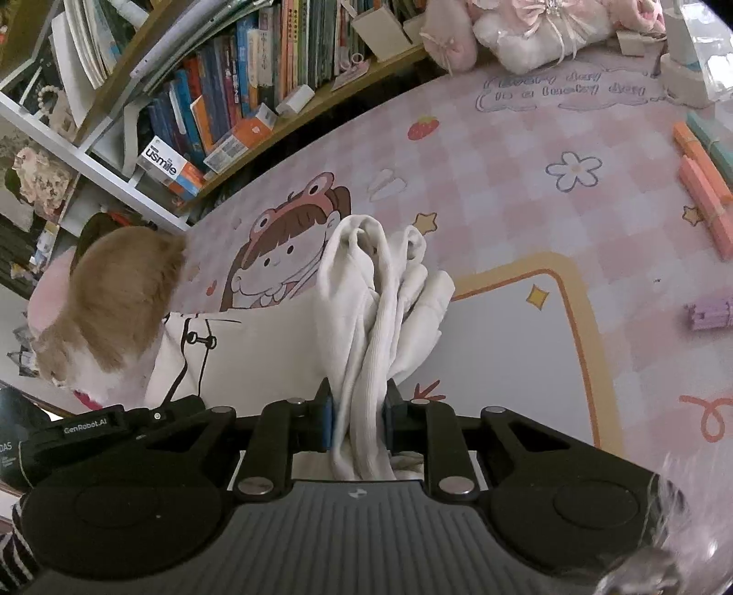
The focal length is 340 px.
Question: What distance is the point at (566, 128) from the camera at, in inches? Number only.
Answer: 8.4

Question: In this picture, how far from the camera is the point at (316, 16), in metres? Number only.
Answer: 0.362

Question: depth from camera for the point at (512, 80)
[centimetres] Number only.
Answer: 27.6

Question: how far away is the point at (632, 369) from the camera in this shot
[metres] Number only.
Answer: 0.129

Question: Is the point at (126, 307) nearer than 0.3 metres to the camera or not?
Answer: no

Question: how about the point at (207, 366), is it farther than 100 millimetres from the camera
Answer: yes

